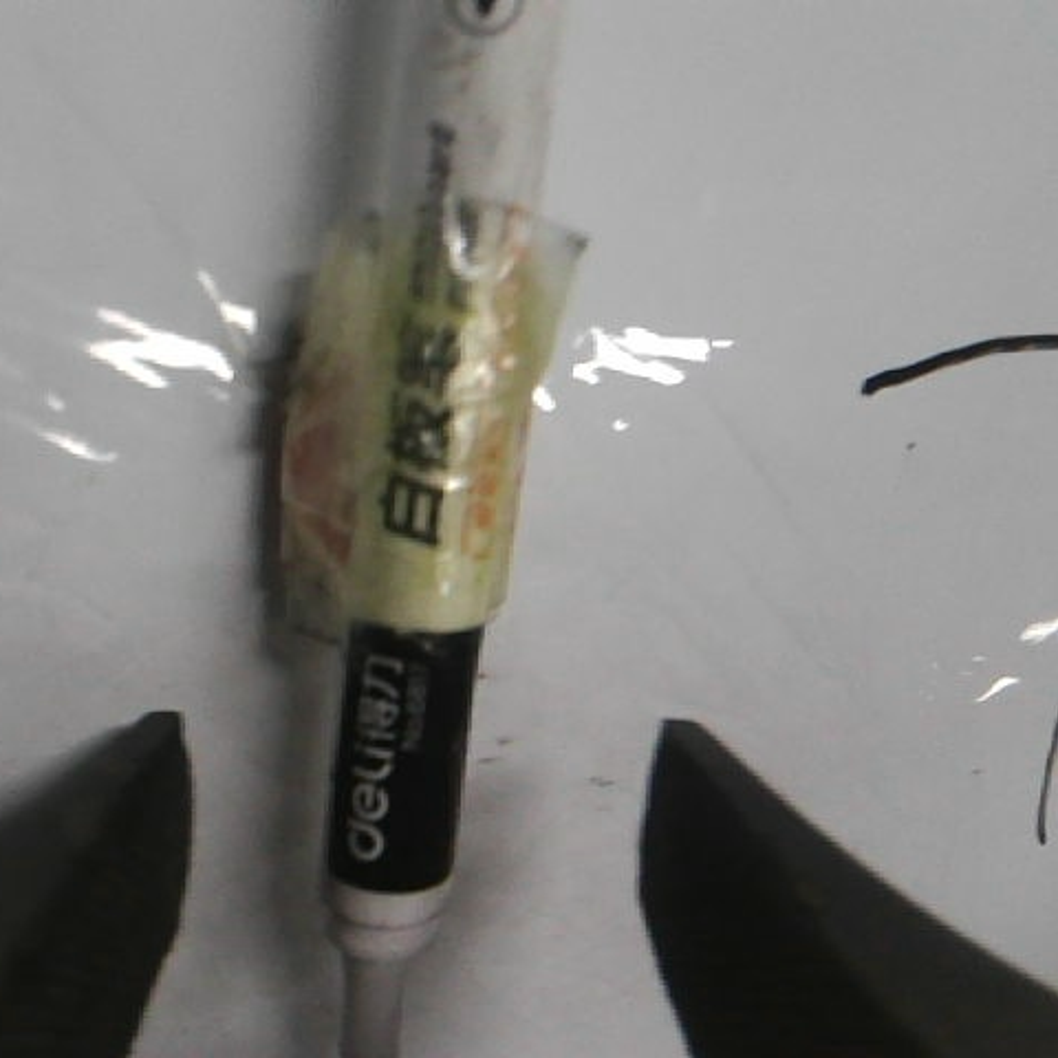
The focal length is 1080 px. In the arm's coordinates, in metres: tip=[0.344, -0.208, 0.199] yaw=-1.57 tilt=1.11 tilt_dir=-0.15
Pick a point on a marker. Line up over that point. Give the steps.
Marker: pixel (422, 554)
Going straight down, the gripper lands at: (423, 794)
Gap right in the image ≈ -0.010 m
Gap up in the image ≈ 0.010 m
Image right, in the arm's axes = (cos(yaw), sin(yaw)) = (cos(-1.57), sin(-1.57)) = (0.001, -1.000)
Image up, in the arm's axes = (-sin(yaw), cos(yaw)) = (1.000, 0.001)
Move = gap right * image right + gap up * image up = -0.010 * (0.001, -1.000) + 0.010 * (1.000, 0.001) = (0.010, 0.010) m
Target = tip + move = (0.344, -0.208) + (0.010, 0.010) = (0.354, -0.198) m
Distance to move = sqrt(0.010^2 + 0.010^2) = 0.014 m
Lined up to begin with (within 0.02 m)? 0.014 < 0.02, so yes
